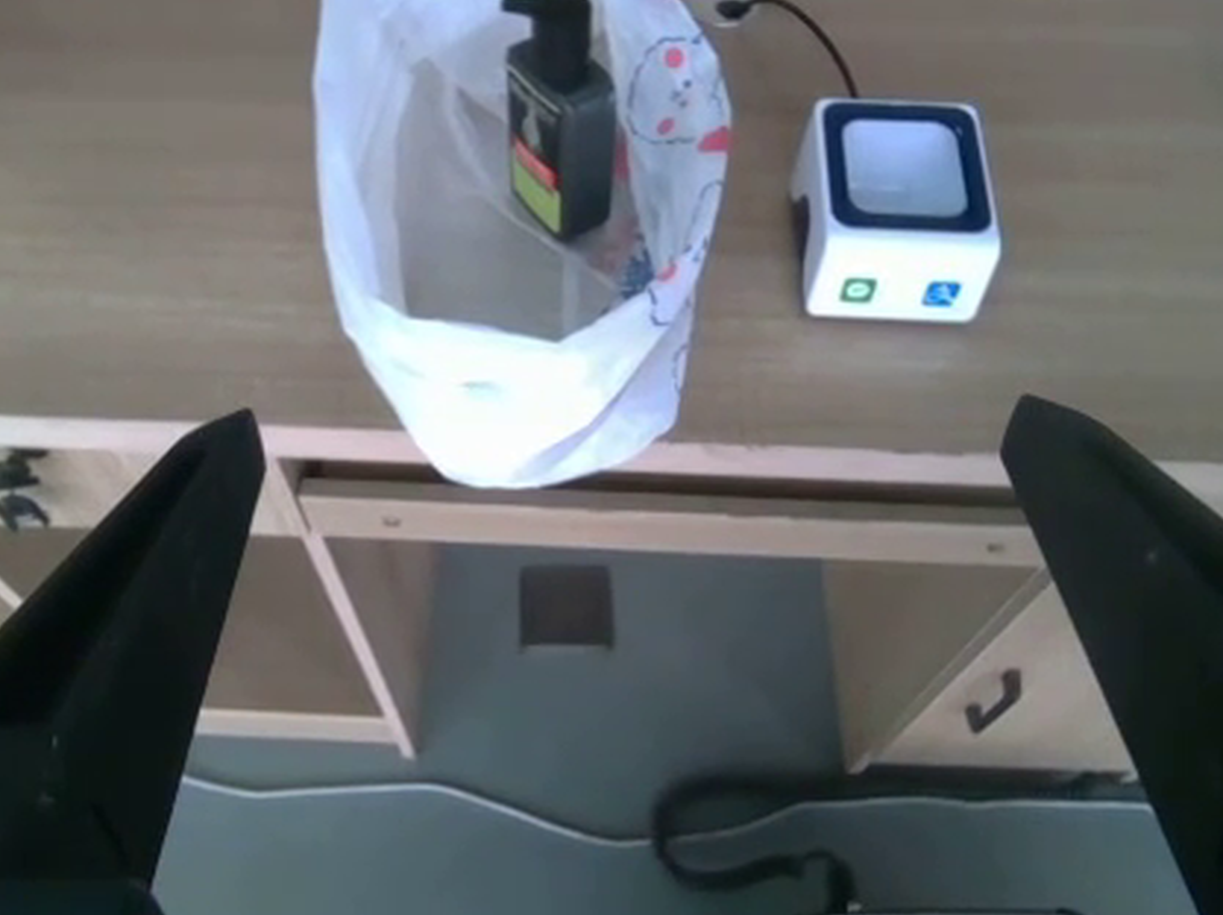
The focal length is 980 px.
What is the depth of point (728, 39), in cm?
70.1
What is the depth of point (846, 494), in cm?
60.1
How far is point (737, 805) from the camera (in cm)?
111.1
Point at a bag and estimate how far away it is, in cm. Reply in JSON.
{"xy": [544, 391], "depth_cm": 43.2}
